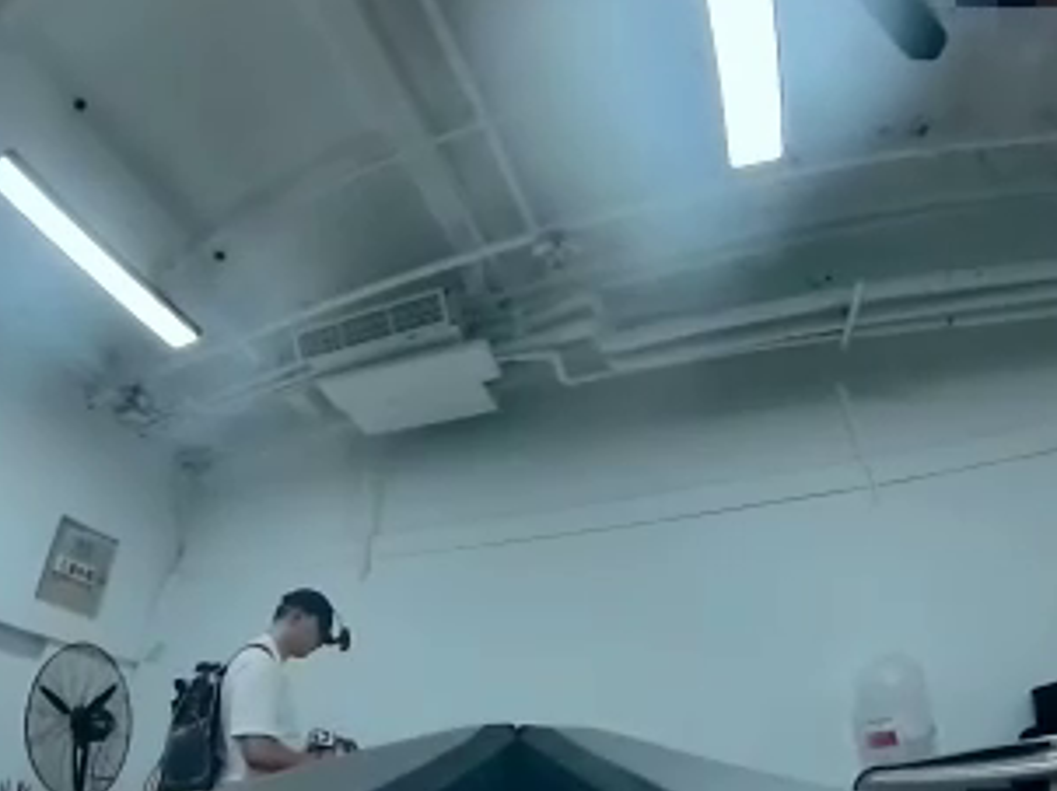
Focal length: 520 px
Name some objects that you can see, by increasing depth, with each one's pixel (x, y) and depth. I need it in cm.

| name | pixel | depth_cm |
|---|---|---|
| white air conditioner | [418, 320] | 240.8 |
| white air conditioner | [449, 383] | 271.1 |

